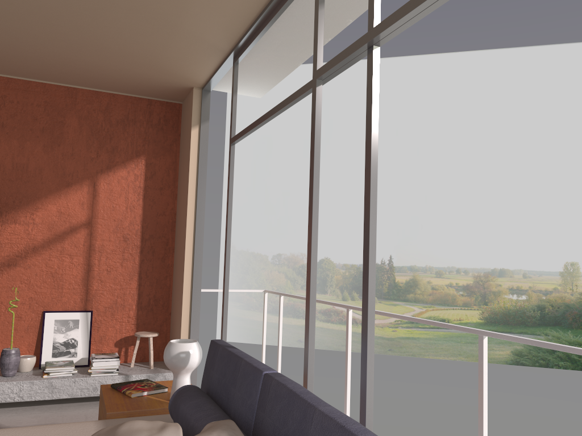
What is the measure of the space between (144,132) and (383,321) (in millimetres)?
17179

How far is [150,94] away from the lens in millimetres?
5492

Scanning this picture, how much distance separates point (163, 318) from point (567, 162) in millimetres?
18876

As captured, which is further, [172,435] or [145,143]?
[145,143]

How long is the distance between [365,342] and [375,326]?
19.6 meters

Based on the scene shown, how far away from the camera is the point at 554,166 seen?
1969cm

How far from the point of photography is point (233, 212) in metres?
23.3

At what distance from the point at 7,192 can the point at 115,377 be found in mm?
2110

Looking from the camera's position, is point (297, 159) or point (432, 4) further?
point (297, 159)

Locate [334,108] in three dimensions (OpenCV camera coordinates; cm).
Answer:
(193, -489, 2239)

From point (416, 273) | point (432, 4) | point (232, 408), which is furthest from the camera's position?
point (416, 273)

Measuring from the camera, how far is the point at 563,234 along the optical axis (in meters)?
19.4

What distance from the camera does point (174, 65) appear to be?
15.2ft

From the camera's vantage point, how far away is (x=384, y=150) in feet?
70.9

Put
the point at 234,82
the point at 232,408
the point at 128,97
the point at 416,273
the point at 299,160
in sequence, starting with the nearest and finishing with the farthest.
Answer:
the point at 232,408
the point at 234,82
the point at 128,97
the point at 416,273
the point at 299,160

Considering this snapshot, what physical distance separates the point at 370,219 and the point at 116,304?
12.9 feet

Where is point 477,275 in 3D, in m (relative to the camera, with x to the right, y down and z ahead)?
(7.43, 2.30, 20.11)

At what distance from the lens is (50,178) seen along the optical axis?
16.9 feet

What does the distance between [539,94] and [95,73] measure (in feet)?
64.1

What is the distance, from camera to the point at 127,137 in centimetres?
547

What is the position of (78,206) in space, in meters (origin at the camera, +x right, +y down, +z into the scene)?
(-2.21, -0.11, 5.23)

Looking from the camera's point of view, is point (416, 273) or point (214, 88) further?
point (416, 273)

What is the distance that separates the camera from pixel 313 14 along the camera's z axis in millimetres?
3599
